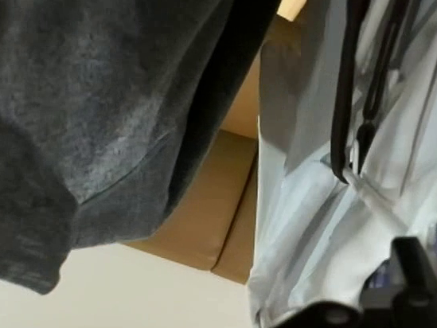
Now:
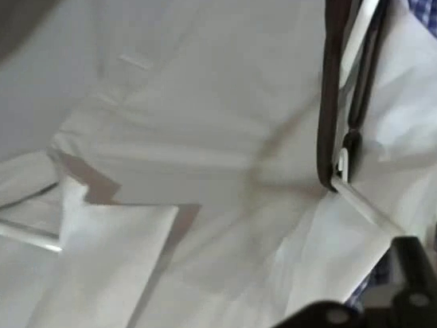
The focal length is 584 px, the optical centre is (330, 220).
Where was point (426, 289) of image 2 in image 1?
on the gripper
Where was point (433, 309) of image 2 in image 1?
on the gripper
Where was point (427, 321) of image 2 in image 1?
on the gripper
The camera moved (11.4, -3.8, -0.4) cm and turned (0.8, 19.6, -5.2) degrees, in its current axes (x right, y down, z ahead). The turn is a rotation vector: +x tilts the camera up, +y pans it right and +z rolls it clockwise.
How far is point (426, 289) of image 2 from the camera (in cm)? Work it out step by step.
Match in image 1: it moves with the camera, so can't triangulate
Estimated depth ~ 13.7 cm
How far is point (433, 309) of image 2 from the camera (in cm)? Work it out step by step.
Match in image 1: it moves with the camera, so can't triangulate
Estimated depth ~ 12.7 cm
